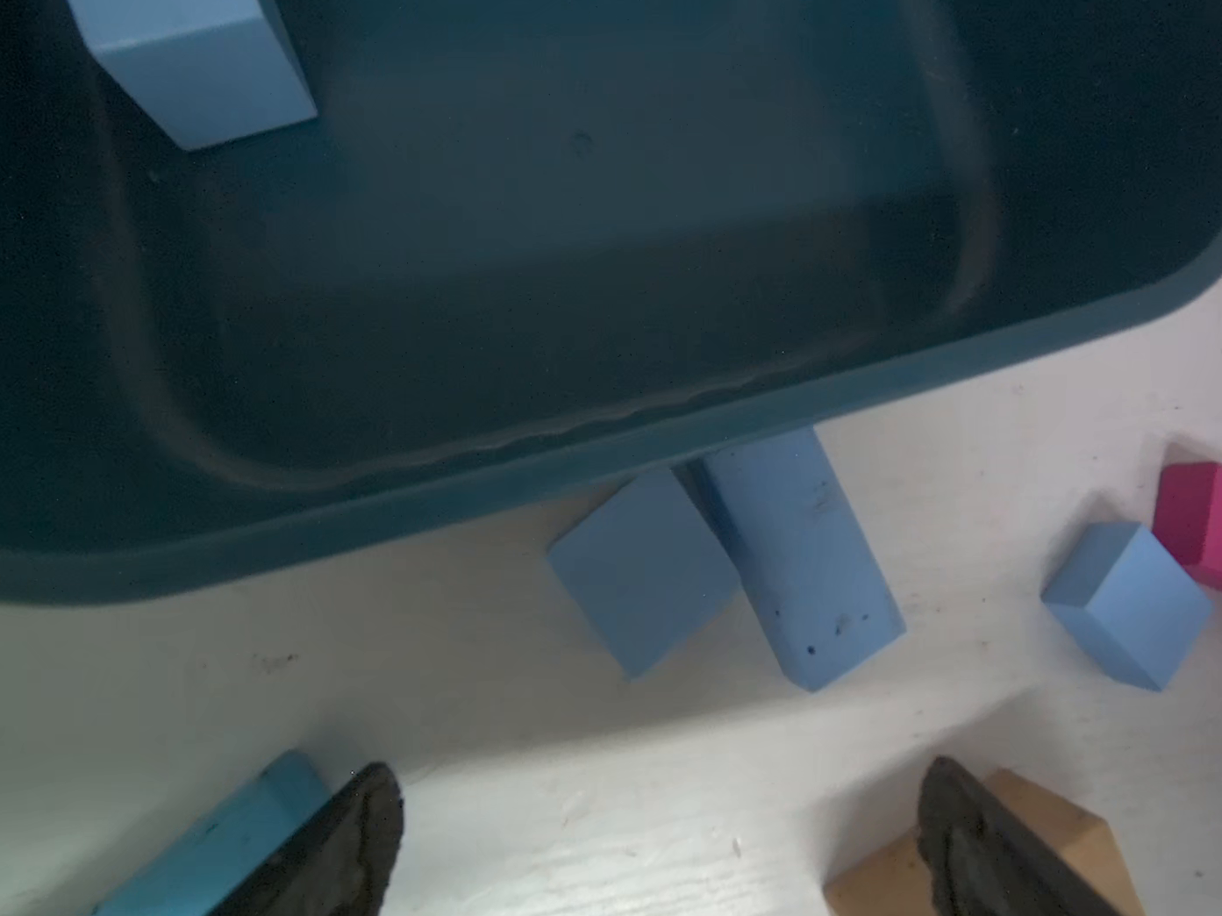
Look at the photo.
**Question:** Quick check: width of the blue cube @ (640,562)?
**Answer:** 2.9 cm

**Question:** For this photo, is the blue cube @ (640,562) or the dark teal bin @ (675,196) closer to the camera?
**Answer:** The blue cube

